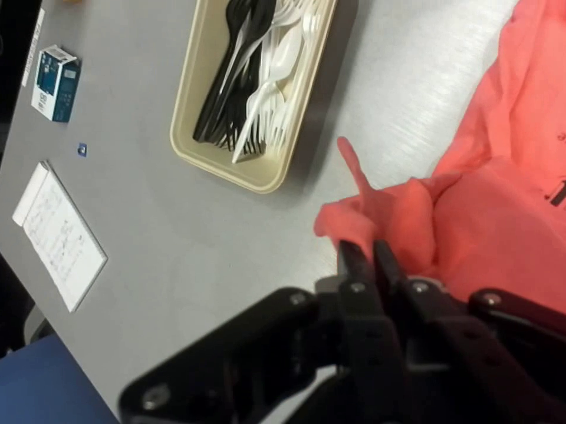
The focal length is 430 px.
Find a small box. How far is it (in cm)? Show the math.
Position in the image: (55, 82)
Edges: (49, 119), (62, 49)
Size in the image = √((62 − 49)² + (119 − 49)²) = 71 px
Physical size ≈ 10.3 cm
Distance from the camera = focal length × physical size / size in the image = 430 × 10.3 / 71 = 62.4 cm
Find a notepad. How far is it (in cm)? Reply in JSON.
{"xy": [62, 242], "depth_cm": 68.1}
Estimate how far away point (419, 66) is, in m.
0.368
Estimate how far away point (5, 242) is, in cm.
78.4
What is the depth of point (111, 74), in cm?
58.7
